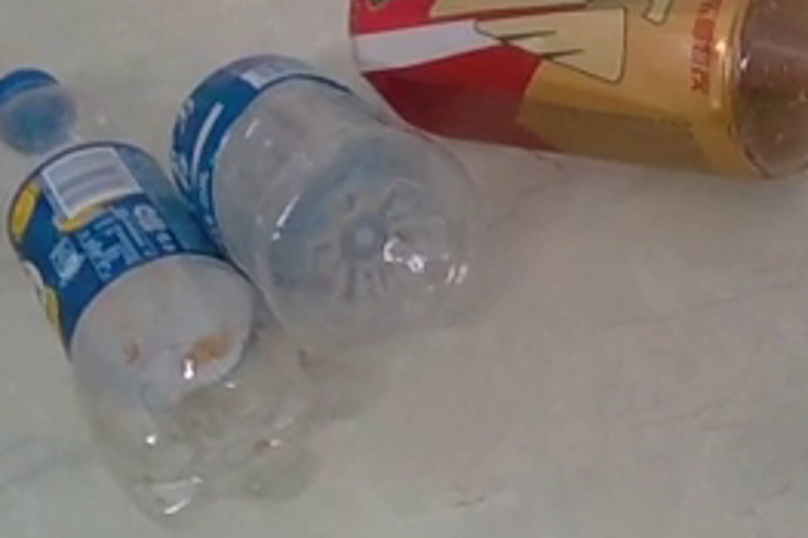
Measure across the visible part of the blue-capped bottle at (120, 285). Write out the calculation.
Actual size ≈ 5.2 cm
Endpoints: (50, 321), (210, 241)
Size in the image = √((210 − 50)² + (321 − 241)²) = 179 px
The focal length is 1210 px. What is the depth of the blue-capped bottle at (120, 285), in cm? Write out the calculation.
Depth = focal length × actual size ÷ size in the image = 1210 × 5.2 ÷ 179 = 35.2 cm
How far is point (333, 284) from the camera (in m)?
0.329
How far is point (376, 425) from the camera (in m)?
0.362
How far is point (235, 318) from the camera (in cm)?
34.4
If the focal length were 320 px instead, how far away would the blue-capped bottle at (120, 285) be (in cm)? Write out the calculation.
Depth = focal length × actual size ÷ size in the image = 320 × 5.2 ÷ 179 = 9.3 cm
